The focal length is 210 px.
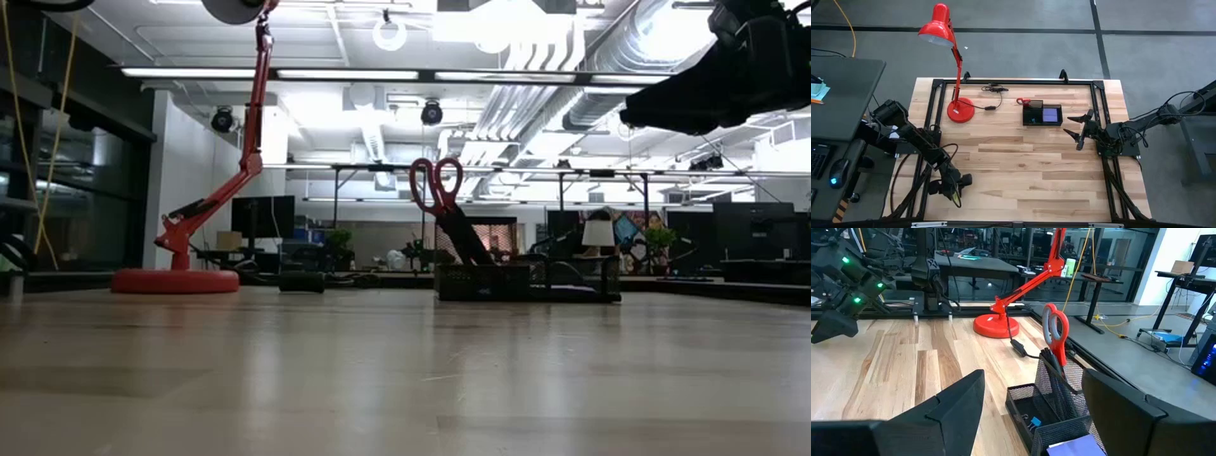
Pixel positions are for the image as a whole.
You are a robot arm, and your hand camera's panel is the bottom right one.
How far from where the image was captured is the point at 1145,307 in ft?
16.824

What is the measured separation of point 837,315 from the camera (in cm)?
42.1

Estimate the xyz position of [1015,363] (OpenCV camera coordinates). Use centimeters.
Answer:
(-0.6, 5.1, 49.6)

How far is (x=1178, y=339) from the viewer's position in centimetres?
291.4

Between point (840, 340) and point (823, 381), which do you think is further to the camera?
point (840, 340)

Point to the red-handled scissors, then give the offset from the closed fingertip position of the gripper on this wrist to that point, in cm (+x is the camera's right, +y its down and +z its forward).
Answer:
(1055, 332), offset (5.4, -3.5, 23.8)

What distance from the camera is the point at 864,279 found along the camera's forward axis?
439 mm

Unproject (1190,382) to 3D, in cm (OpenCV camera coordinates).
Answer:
(188.7, 43.9, 220.5)

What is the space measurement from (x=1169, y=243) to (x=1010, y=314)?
5.730 m

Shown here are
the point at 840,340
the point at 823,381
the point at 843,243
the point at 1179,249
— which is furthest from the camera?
the point at 1179,249

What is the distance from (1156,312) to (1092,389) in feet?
18.559

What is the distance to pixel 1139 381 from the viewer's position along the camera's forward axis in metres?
2.095

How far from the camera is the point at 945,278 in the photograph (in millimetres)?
966

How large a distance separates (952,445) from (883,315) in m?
0.696

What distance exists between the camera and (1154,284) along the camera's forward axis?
4.993 m

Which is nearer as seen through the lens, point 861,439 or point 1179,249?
point 861,439

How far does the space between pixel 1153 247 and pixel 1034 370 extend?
5911 mm

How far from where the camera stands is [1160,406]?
0.212ft
